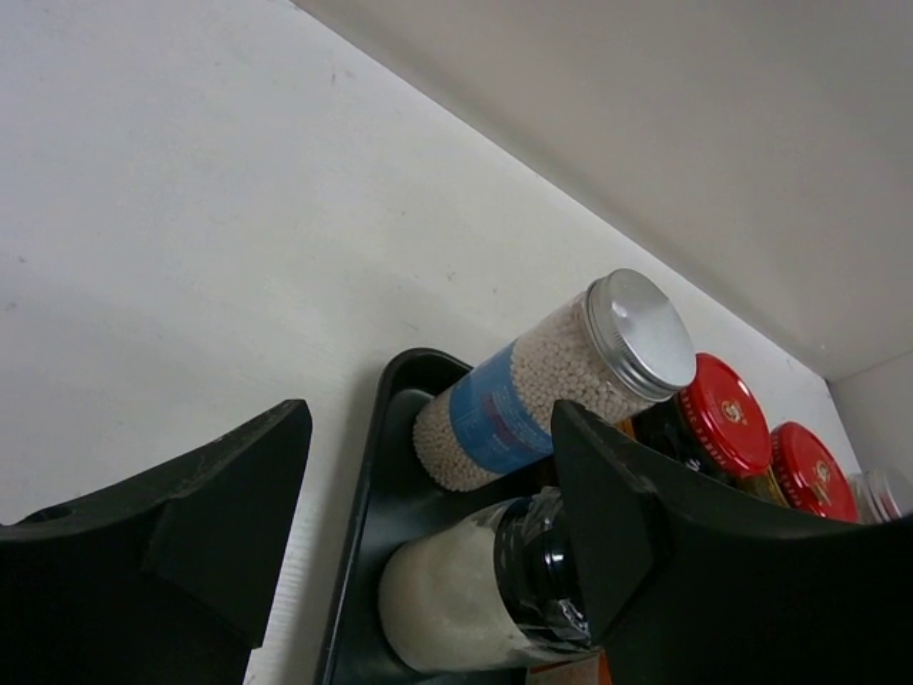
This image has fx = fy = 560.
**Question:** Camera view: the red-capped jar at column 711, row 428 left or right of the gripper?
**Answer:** Right, I think.

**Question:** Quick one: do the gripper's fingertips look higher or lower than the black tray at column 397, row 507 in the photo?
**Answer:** In the photo, the gripper's fingertips appear higher than the black tray at column 397, row 507.

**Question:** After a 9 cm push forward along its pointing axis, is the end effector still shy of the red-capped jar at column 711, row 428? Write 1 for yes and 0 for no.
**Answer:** 0

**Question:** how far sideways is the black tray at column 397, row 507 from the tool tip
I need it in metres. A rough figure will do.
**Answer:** About 0.02 m to the left.

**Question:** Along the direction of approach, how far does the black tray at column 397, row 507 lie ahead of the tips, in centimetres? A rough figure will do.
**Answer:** 4 cm forward.

